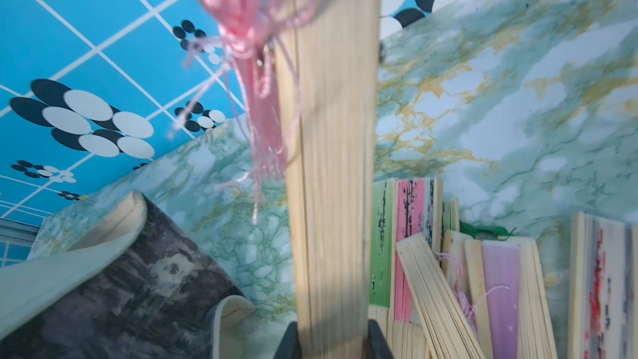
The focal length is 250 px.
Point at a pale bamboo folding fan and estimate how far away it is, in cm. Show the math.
Location: (331, 167)
Opposite edges: (287, 195), (371, 198)
Size in pixels = √((371 - 287)² + (198 - 195)²) = 84 px
True size ≈ 2.3 cm
Depth = focal length · true size / size in pixels = 250 · 2.3 / 84 = 6.8 cm
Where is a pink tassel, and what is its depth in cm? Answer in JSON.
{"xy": [256, 69], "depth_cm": 5.7}
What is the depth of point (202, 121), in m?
0.433
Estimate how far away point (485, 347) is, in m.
0.171
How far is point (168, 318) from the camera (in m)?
0.201
